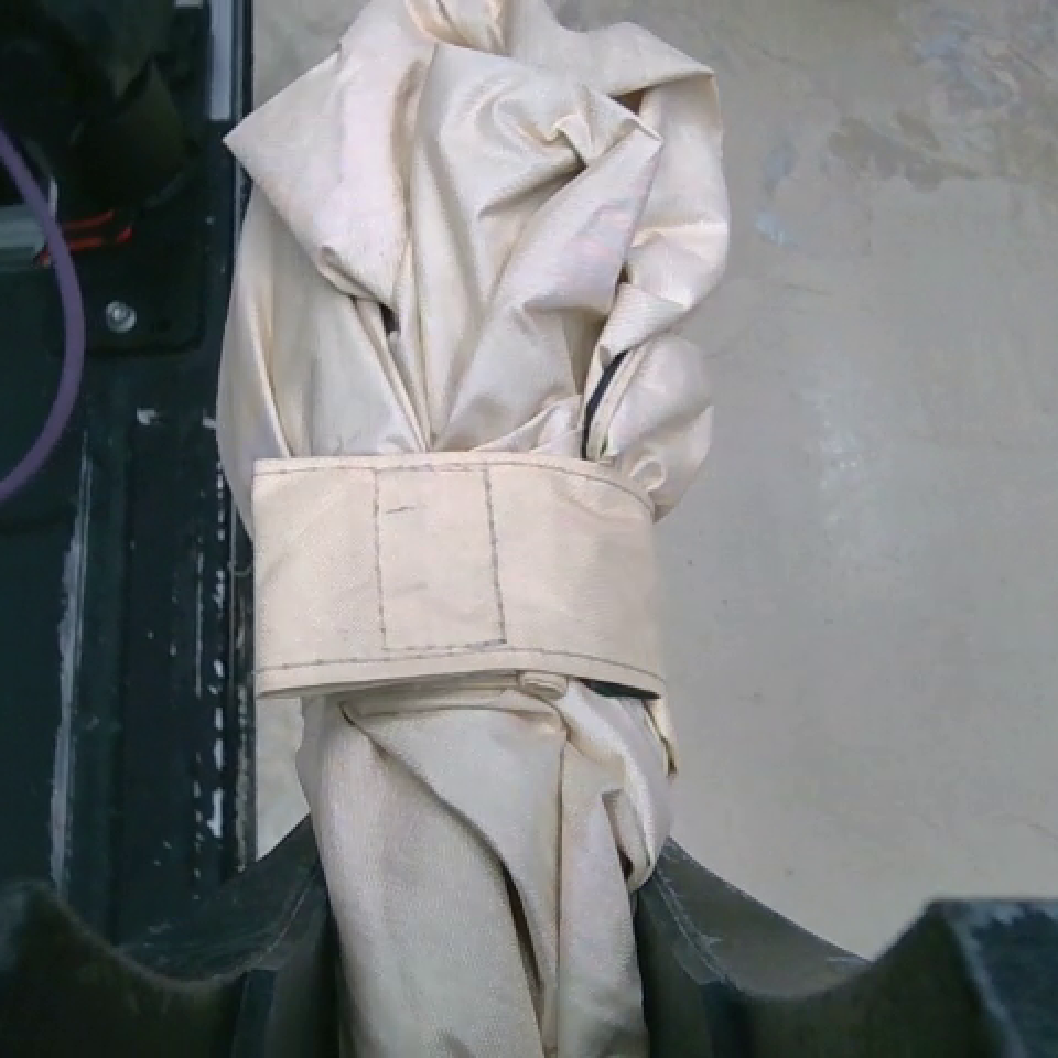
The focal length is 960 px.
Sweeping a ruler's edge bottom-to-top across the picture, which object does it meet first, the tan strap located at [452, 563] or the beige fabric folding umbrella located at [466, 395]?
the tan strap
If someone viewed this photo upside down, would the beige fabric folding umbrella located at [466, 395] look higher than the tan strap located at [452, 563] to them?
no
